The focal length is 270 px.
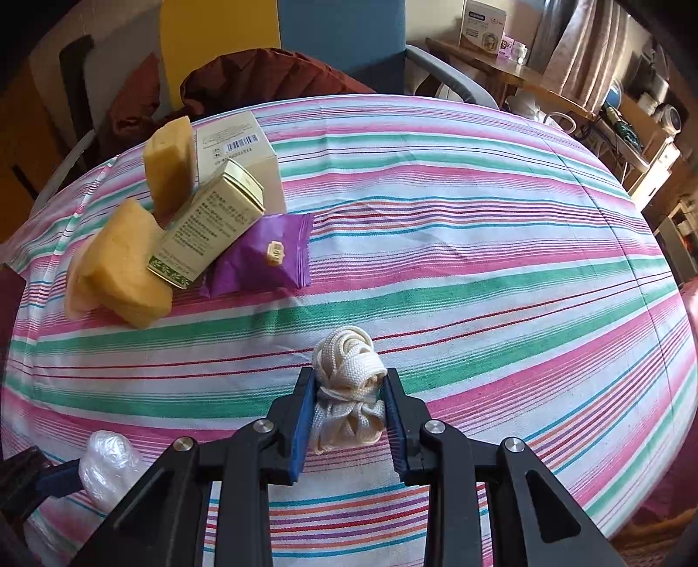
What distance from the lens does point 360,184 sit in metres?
0.193

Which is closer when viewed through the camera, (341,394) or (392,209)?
(341,394)

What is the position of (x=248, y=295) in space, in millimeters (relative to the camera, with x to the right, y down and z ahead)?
(-58, -6, 150)

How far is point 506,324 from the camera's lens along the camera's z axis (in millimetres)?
143

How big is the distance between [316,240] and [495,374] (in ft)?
0.442

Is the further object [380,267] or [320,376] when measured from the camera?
[380,267]

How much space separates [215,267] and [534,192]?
0.284m

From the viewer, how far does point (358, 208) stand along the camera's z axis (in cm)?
18.0

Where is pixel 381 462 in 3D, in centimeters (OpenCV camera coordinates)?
(1.6, 7.4, 11.0)

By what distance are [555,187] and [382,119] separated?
0.212 m

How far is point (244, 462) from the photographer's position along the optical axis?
60mm

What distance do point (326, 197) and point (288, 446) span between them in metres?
0.168

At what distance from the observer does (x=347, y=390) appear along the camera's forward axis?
0.334 ft

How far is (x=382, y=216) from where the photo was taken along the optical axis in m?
0.178

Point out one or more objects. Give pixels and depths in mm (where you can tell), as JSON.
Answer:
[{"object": "purple foil sachet", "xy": [262, 257], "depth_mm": 130}, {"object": "knotted cream woven cord", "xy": [349, 384]}, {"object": "green-and-cream carton", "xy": [210, 223], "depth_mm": 116}, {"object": "barcode", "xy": [242, 142], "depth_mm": 145}]

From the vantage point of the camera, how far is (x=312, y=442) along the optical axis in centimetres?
10.0

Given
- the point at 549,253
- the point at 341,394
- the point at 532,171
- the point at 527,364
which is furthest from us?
the point at 532,171

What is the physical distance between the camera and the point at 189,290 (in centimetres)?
15.1
